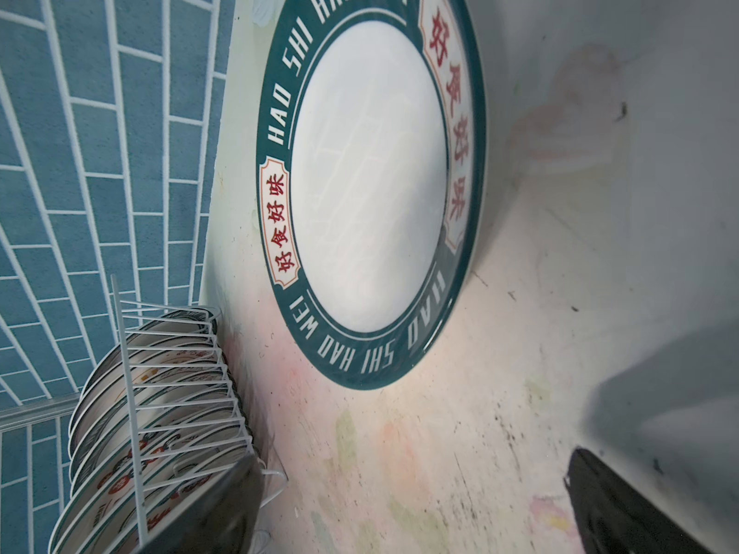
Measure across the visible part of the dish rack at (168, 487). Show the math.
Real span ≈ 19.4 cm
Opposite edges: (73, 413), (253, 443)
Span in pixels = √((253 - 73)² + (443 - 413)²) = 182 px
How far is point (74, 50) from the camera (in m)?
0.299
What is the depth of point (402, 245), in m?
0.159
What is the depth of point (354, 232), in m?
0.190
